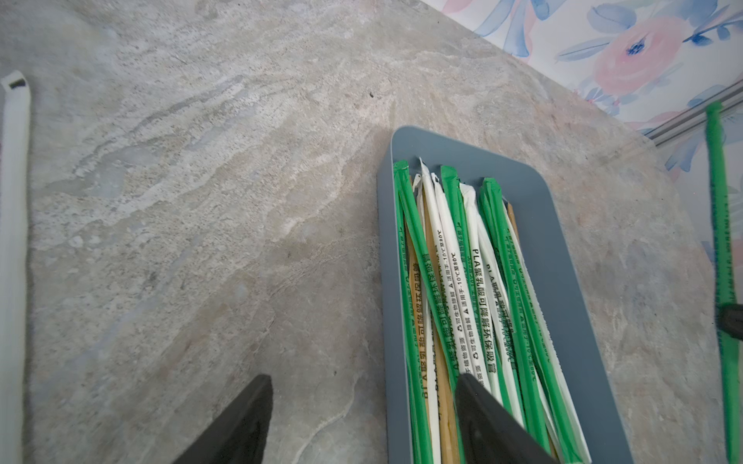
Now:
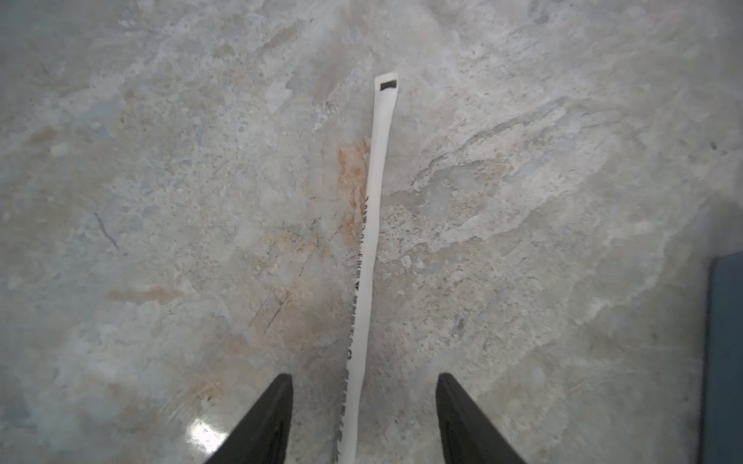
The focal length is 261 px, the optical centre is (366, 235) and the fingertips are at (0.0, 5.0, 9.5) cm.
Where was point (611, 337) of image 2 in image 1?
[305, 242]
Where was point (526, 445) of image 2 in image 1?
[236, 346]
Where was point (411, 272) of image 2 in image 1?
[85, 250]
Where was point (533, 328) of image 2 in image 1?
[231, 257]
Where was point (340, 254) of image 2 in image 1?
out of view
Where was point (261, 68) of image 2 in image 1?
out of view
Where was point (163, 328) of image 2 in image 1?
out of view
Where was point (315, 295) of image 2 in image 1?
out of view
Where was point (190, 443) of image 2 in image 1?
out of view
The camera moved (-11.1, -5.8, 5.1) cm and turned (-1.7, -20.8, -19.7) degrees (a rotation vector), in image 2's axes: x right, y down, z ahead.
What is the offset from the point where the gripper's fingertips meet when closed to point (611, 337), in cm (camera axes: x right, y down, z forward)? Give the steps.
Same point in image 1: (305, 242)
Lens distortion: small
With the camera's turn undone = (305, 242) rotated by (1.7, 20.8, 19.7) degrees = (402, 230)
Disparity in x = 402 - 611 = -209 px
Pixels from centre = 402 - 366 = 36 px
Depth = (focal length * move right - pixels from centre * move ahead) / disparity = (261 * (-11.1) - 36 * 5.1) / (-209) = (-2897.1 - 183.6) / (-209) = -3080.7 / (-209) = 14.7 cm
Right of the camera ~ 13.8 cm
Down from the camera ~ 5.4 cm
From the fingertips = (right, down, depth) - fingertips = (13.8, 5.4, 14.7) - (0.0, 5.0, 9.5) = (13.8, 0.4, 5.2) cm
Between the fingers? no
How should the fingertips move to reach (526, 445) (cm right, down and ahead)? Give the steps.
Same point in image 1: (236, 346)
Lens distortion: small
With the camera's turn undone = (236, 346) rotated by (1.7, 20.8, 19.7) degrees = (315, 296)
Disparity in x = 315 - 526 = -211 px
Pixels from centre = 315 - 366 = -51 px
Depth = (focal length * move right - pixels from centre * move ahead) / disparity = (261 * (-11.1) - (-51) * 5.1) / (-211) = (-2897.1 - (-260.1)) / (-211) = -2637 / (-211) = 12.5 cm
Right of the camera ~ 7.7 cm
Down from the camera ~ 9.5 cm
From the fingertips = (right, down, depth) - fingertips = (7.7, 9.5, 12.5) - (0.0, 5.0, 9.5) = (7.7, 4.5, 3.0) cm
Between the fingers? no
